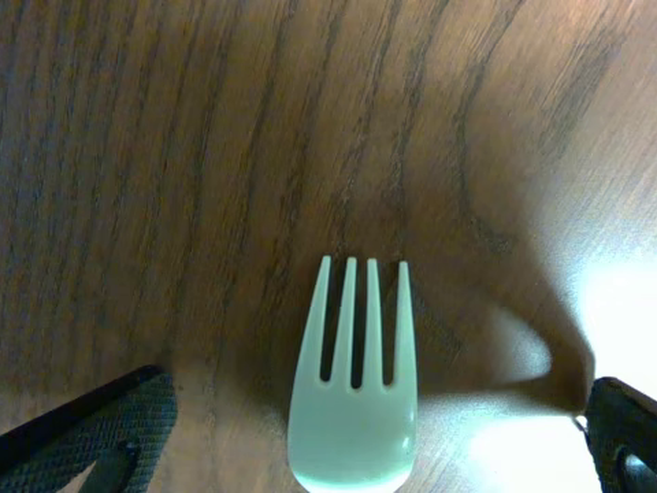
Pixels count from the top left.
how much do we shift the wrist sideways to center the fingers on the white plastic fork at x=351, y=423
left by 0.5 cm
